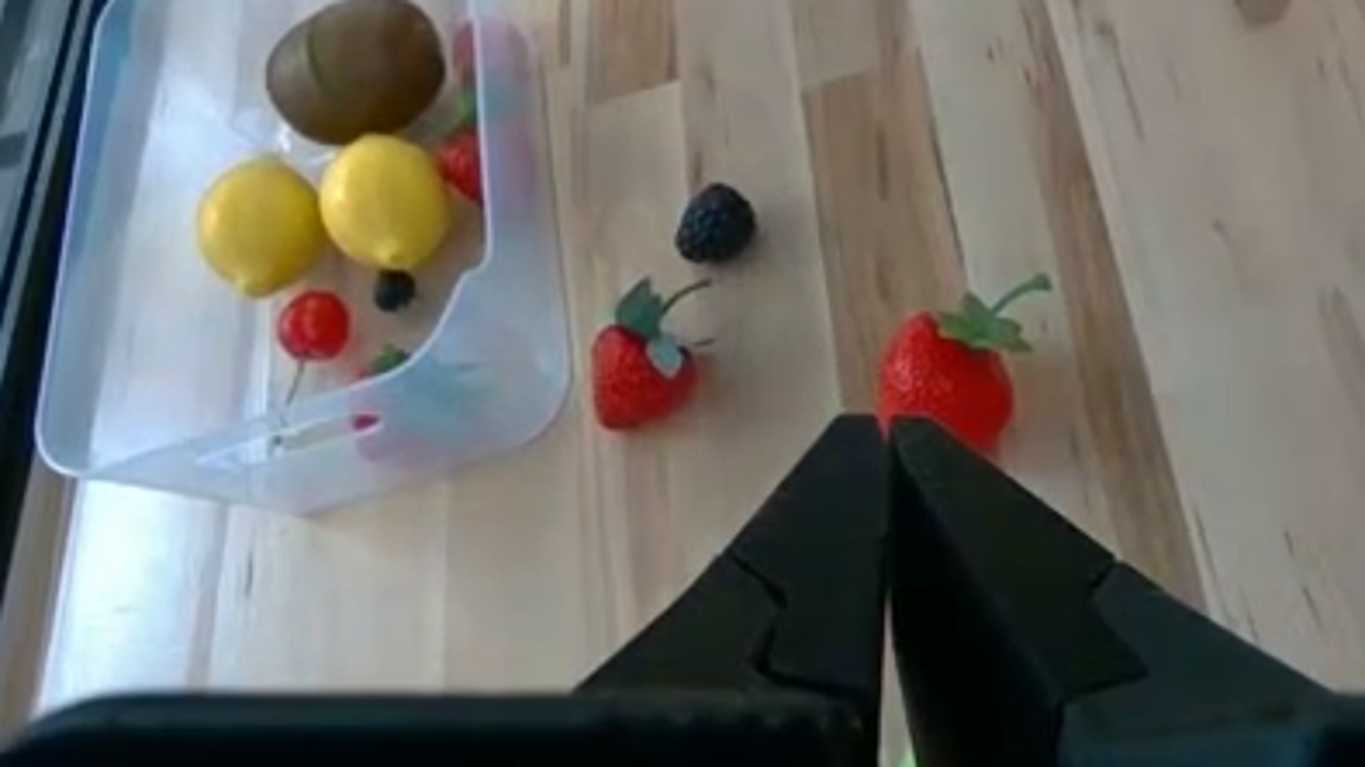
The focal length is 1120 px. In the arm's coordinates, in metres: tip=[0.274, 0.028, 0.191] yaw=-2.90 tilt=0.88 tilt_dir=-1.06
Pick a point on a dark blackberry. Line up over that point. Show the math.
Dark blackberry: pixel (717, 222)
Where the gripper would land: (1094, 713)
Error right in the picture: about -0.096 m
Error up in the picture: about 0.146 m
Picture right, in the arm's axes = (cos(yaw), sin(yaw)) = (cos(-2.90), sin(-2.90)) = (-0.971, -0.239)
Picture up, in the arm's axes = (-sin(yaw), cos(yaw)) = (0.239, -0.971)
Move = error right * picture right + error up * picture up = -0.096 * (-0.971, -0.239) + 0.146 * (0.239, -0.971) = (0.128, -0.119) m
Goal = tip + move = (0.274, 0.028) + (0.128, -0.119) = (0.402, -0.091) m
Distance to move = sqrt(0.128^2 + (-0.119)^2) = 0.175 m
Lined up before the move (within 0.02 m)? 0.175 >= 0.02, so no
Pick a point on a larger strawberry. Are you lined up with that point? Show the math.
Larger strawberry: pixel (948, 371)
Where the gripper would land: (1094, 713)
Error right in the picture: about -0.024 m
Error up in the picture: about 0.081 m
Picture right, in the arm's axes = (cos(yaw), sin(yaw)) = (cos(-2.90), sin(-2.90)) = (-0.971, -0.239)
Picture up, in the arm's axes = (-sin(yaw), cos(yaw)) = (0.239, -0.971)
Move = error right * picture right + error up * picture up = -0.024 * (-0.971, -0.239) + 0.081 * (0.239, -0.971) = (0.043, -0.073) m
Goal = tip + move = (0.274, 0.028) + (0.043, -0.073) = (0.317, -0.045) m
Distance to move = sqrt(0.043^2 + (-0.073)^2) = 0.085 m
Lined up (within 0.02 m)? 0.085 >= 0.02, so no
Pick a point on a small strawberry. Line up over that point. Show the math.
Small strawberry: pixel (637, 367)
Where the gripper would land: (1094, 713)
Error right in the picture: about -0.118 m
Error up in the picture: about 0.098 m
Picture right, in the arm's axes = (cos(yaw), sin(yaw)) = (cos(-2.90), sin(-2.90)) = (-0.971, -0.239)
Picture up, in the arm's axes = (-sin(yaw), cos(yaw)) = (0.239, -0.971)
Move = error right * picture right + error up * picture up = -0.118 * (-0.971, -0.239) + 0.098 * (0.239, -0.971) = (0.138, -0.067) m
Goal = tip + move = (0.274, 0.028) + (0.138, -0.067) = (0.412, -0.039) m
Distance to move = sqrt(0.138^2 + (-0.067)^2) = 0.153 m
Lined up before the move (within 0.02 m)? 0.153 >= 0.02, so no
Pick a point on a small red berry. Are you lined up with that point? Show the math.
Small red berry: pixel (309, 323)
Where the gripper would land: (1094, 713)
Error right in the picture: about -0.246 m
Error up in the picture: about 0.133 m
Picture right, in the arm's axes = (cos(yaw), sin(yaw)) = (cos(-2.90), sin(-2.90)) = (-0.971, -0.239)
Picture up, in the arm's axes = (-sin(yaw), cos(yaw)) = (0.239, -0.971)
Move = error right * picture right + error up * picture up = -0.246 * (-0.971, -0.239) + 0.133 * (0.239, -0.971) = (0.271, -0.070) m
Goal = tip + move = (0.274, 0.028) + (0.271, -0.070) = (0.545, -0.042) m
Distance to move = sqrt(0.271^2 + (-0.070)^2) = 0.280 m
Lined up (within 0.02 m)? 0.280 >= 0.02, so no
